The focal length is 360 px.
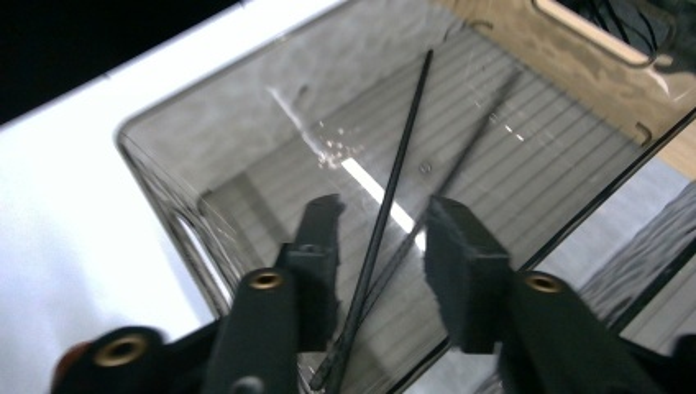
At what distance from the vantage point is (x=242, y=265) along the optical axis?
20.8 cm

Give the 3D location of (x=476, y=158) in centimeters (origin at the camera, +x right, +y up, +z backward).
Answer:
(8.1, 2.4, -22.4)

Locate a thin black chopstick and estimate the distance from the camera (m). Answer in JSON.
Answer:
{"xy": [402, 143], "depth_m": 0.232}

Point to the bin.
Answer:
(164,176)

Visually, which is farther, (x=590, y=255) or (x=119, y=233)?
(x=119, y=233)

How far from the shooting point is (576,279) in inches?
7.44

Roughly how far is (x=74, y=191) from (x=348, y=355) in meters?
0.212

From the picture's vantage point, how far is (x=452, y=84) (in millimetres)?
251

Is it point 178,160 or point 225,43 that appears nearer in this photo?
point 178,160

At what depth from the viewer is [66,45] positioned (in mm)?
334

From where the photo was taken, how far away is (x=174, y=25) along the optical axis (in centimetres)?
33.5

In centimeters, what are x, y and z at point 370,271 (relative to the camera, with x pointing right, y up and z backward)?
(1.3, -4.2, -19.9)

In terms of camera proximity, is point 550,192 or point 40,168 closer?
point 550,192

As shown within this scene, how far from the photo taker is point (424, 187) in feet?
0.716

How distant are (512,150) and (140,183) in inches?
8.13

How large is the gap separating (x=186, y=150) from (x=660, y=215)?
0.876 ft

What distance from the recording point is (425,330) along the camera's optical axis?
0.600 feet

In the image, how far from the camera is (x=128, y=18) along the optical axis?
1.137ft

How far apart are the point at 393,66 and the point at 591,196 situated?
5.93 inches
